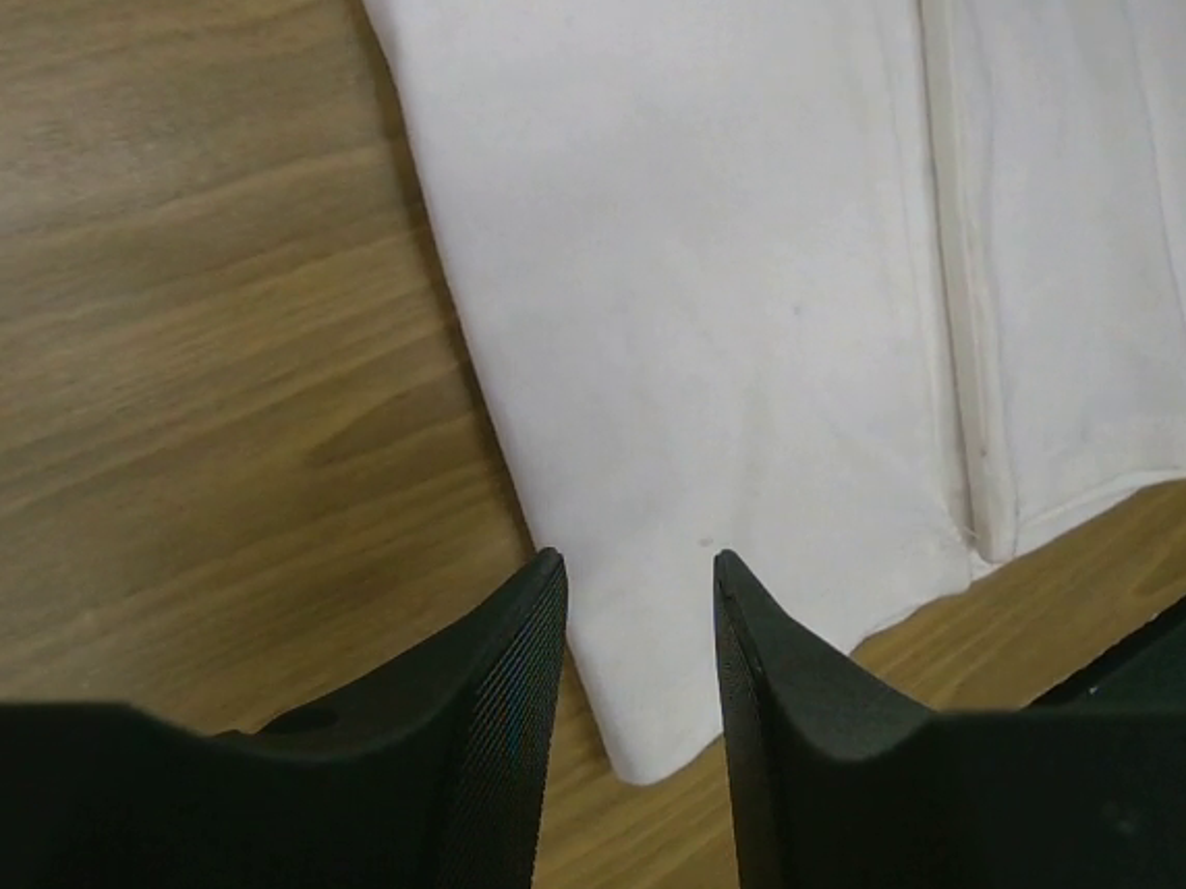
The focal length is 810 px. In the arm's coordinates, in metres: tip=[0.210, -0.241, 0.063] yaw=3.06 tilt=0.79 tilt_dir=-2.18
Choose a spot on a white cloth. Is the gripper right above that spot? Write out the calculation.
White cloth: at (674, 154)
Where the gripper would land: (556, 510)
Error right in the image ≈ 0.031 m
Error up in the image ≈ 0.080 m
Image right, in the arm's axes = (cos(yaw), sin(yaw)) = (cos(3.06), sin(3.06)) = (-0.997, 0.082)
Image up, in the arm's axes = (-sin(yaw), cos(yaw)) = (-0.082, -0.997)
Move = error right × image right + error up × image up = 0.031 × (-0.997, 0.082) + 0.080 × (-0.082, -0.997) = (-0.037, -0.077) m
Target = tip + move = (0.210, -0.241) + (-0.037, -0.077) = (0.173, -0.318) m
Distance to move = √((-0.037)² + (-0.077)²) = 0.085 m
Lined up (within 0.02 m)? 0.085 ≥ 0.02, so no
